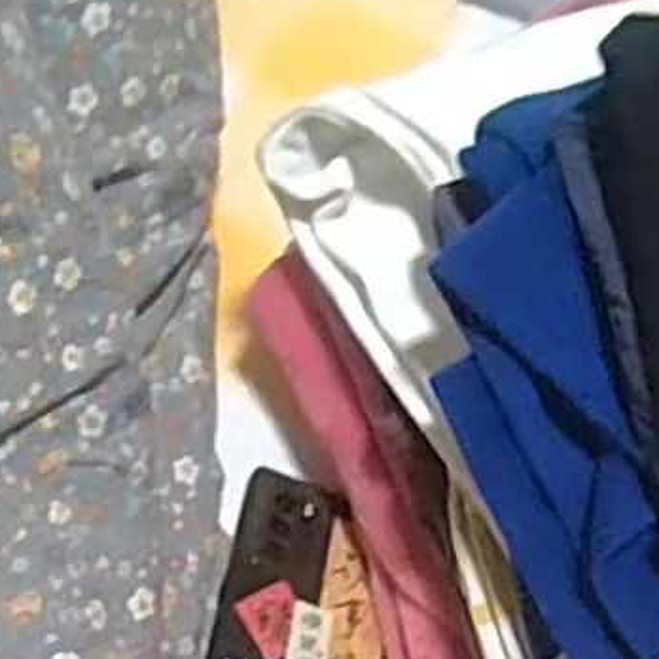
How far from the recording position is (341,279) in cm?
47.0

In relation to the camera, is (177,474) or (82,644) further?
(177,474)

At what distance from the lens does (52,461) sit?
0.440 m

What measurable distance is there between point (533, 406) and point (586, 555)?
0.051m

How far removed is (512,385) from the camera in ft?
1.299

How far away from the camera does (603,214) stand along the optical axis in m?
0.383

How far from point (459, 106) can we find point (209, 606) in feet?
0.694

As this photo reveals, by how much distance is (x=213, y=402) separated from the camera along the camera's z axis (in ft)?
1.720

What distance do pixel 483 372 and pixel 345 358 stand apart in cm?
10.1

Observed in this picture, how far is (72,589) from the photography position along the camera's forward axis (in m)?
0.411

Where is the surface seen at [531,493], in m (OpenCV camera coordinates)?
(0.066, 0.054, 0.394)

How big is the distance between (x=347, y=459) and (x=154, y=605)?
101 millimetres

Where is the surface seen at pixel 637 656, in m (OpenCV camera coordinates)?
(0.095, 0.101, 0.368)

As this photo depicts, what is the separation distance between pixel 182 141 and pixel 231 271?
78 mm

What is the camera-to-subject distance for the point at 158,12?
0.520 m

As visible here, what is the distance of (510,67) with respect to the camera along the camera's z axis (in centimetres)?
45.2

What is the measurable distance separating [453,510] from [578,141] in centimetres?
13.3

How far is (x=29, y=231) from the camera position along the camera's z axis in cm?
43.9

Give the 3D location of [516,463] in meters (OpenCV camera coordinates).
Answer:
(0.061, 0.044, 0.396)
